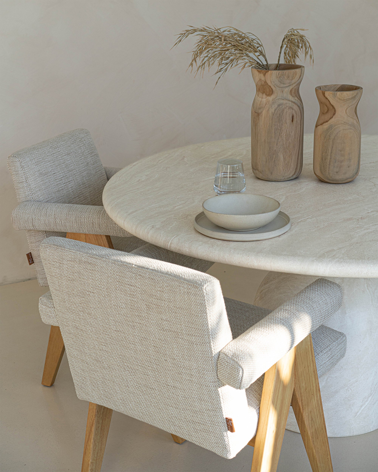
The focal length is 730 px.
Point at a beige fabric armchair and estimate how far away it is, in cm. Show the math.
Pixel: (70, 210)
Endpoints: (51, 139), (53, 382)
Apparent span = √((53 − 51)² + (382 − 139)²) = 243 px
True span ≈ 83.6 cm
Depth = focal length × true span / apparent span = 730 × 83.6 / 243 = 251.1 cm
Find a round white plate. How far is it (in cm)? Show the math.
Pixel: (243, 236)
Endpoints: (196, 228), (289, 226)
Apparent span = √((289 − 196)² + (228 − 226)²) = 93 px
True span ≈ 24.1 cm
Depth = focal length × true span / apparent span = 730 × 24.1 / 93 = 189.2 cm
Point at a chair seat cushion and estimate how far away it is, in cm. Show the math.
Pixel: (321, 335)
Endpoints: (226, 311), (344, 354)
Apparent span = √((344 − 226)² + (354 − 311)²) = 126 px
True span ≈ 34.0 cm
Depth = focal length × true span / apparent span = 730 × 34.0 / 126 = 197.0 cm
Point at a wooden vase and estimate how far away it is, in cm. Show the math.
Pixel: (277, 123)
Endpoints: (275, 180), (280, 64)
Apparent span = √((280 − 275)² + (180 − 64)²) = 116 px
True span ≈ 35.2 cm
Depth = focal length × true span / apparent span = 730 × 35.2 / 116 = 221.5 cm
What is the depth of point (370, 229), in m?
1.87
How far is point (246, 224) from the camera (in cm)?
185.6
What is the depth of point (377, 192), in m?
2.12
